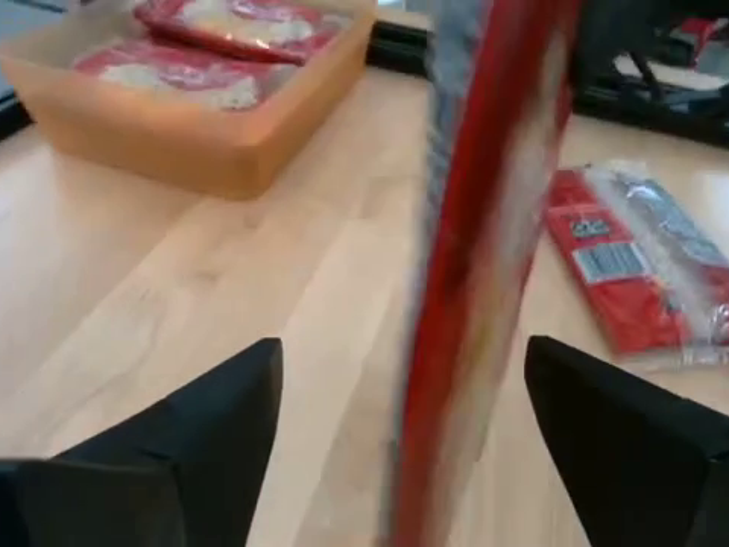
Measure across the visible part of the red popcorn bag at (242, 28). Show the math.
Actual size ~ 15.2 cm
Opposite edges: (141, 20), (336, 36)
Size in the image = sqrt((336 - 141)**2 + (36 - 20)**2) = 196 px
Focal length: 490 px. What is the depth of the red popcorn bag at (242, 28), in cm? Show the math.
Distance = focal length * actual size / size in the image = 490 * 15.2 / 196 = 38.0 cm
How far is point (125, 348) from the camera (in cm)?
23.9
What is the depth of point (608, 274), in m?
0.29
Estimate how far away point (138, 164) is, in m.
0.33
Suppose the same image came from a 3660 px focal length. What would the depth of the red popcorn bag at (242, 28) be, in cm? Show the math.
Distance = focal length * actual size / size in the image = 3660 * 15.2 / 196 = 283.8 cm
